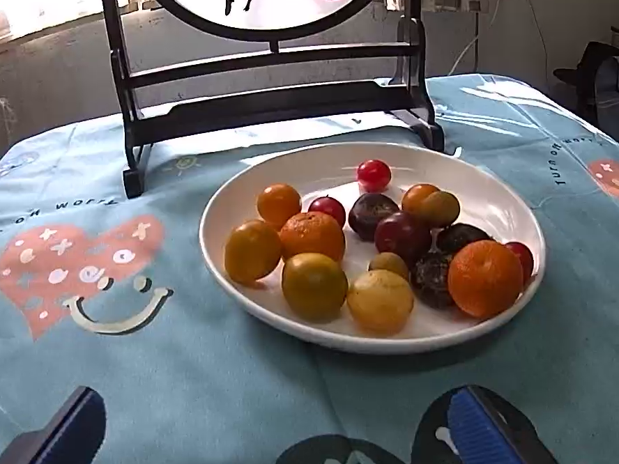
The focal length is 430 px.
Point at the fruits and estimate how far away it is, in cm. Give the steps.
Pixel: (314, 237)
Edges: (279, 234), (344, 238)
Apparent span = sqrt((344 - 279)^2 + (238 - 234)^2) = 65 px
True span: about 4.4 cm
Depth = focal length * true span / apparent span = 430 * 4.4 / 65 = 29.1 cm
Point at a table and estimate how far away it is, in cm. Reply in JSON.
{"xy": [205, 383], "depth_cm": 24.0}
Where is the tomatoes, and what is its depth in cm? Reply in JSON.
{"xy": [374, 174], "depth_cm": 37.0}
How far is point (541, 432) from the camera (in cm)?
18.9
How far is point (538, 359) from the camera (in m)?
0.23
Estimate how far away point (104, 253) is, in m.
0.34
